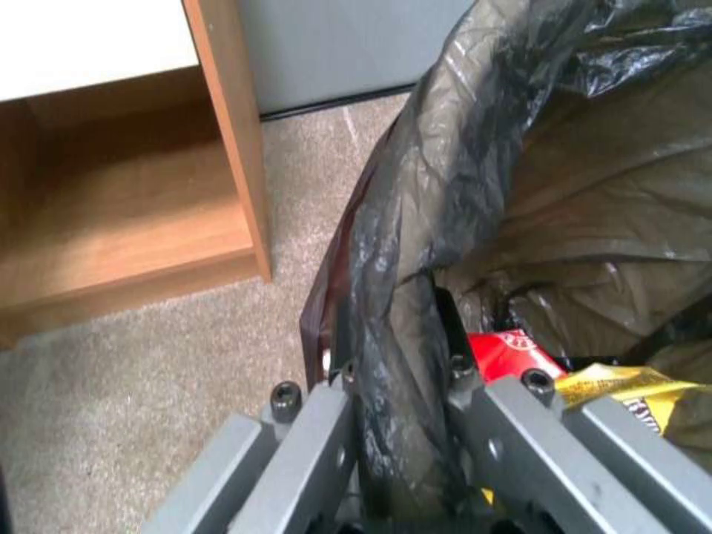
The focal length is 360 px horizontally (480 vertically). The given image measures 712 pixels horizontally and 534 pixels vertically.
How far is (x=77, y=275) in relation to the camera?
0.504 metres

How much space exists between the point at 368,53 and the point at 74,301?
0.594m

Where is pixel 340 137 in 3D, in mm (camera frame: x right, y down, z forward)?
(-31, -200, 732)

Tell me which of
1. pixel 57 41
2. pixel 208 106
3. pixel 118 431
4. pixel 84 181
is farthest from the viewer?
pixel 208 106

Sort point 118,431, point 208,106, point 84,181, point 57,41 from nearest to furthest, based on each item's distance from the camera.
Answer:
point 57,41, point 118,431, point 84,181, point 208,106

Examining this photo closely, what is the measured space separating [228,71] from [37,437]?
0.434m

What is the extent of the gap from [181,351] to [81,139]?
1.221 feet

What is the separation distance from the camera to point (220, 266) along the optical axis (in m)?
0.546

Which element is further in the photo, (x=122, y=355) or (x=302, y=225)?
(x=302, y=225)

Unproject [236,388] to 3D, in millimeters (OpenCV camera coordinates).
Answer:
(-162, 120, 497)

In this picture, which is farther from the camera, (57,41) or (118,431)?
(118,431)

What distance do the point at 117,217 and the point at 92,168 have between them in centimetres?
11.7

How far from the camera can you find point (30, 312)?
1.686 ft

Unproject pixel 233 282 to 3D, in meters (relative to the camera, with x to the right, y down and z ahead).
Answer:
(-0.192, 0.014, 0.573)

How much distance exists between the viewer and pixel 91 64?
30.0cm

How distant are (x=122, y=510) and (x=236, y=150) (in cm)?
34.9

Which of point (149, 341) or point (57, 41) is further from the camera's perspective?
point (149, 341)

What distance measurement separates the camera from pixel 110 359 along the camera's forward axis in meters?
0.522

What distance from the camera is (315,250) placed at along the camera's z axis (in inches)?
23.66

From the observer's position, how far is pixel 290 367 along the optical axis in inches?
19.98

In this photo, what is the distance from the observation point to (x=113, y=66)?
0.305 meters

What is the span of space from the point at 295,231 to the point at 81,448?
36.9 centimetres

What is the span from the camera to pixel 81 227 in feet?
1.787
